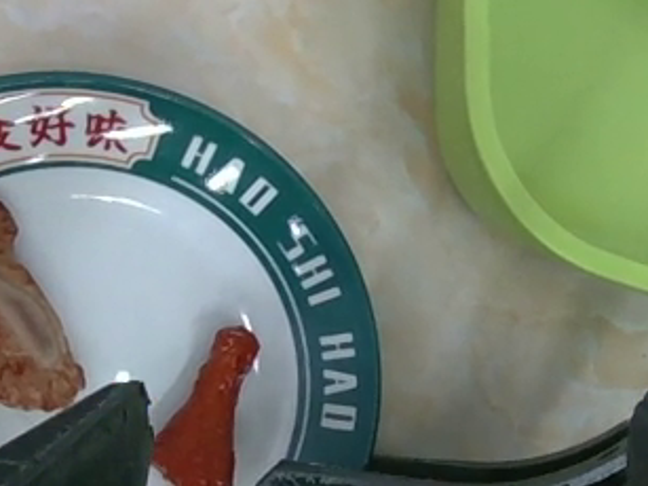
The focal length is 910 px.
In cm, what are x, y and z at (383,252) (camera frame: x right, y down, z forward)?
(2.3, 0.4, 35.0)

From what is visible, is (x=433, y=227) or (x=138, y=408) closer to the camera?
(x=138, y=408)

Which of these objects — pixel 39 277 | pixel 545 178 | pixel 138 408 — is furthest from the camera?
pixel 545 178

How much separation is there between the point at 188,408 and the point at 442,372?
0.334ft

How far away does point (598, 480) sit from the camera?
0.808 feet

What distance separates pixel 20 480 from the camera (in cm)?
10.2

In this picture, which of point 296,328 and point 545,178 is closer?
point 296,328

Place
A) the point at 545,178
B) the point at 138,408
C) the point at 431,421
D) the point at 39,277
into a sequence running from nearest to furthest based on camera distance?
the point at 138,408 < the point at 39,277 < the point at 431,421 < the point at 545,178

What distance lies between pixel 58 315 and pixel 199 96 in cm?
9.4

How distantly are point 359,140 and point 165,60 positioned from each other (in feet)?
0.25

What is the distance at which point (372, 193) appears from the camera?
352 mm

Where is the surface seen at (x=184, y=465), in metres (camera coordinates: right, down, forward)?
(-0.045, 0.073, 0.297)

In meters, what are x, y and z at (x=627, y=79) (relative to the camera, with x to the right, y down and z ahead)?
(0.131, -0.070, 0.389)

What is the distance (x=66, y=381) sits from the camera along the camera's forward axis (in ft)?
0.98

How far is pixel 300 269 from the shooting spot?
325 mm

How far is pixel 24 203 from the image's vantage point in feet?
1.01

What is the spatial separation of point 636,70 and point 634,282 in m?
0.14

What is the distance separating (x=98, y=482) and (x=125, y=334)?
195 millimetres

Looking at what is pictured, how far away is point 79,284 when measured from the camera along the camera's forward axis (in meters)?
0.31

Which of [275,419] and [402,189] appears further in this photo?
[402,189]

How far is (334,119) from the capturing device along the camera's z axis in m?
0.35

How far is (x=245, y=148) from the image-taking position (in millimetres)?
318

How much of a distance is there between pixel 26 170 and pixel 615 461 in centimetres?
20.7
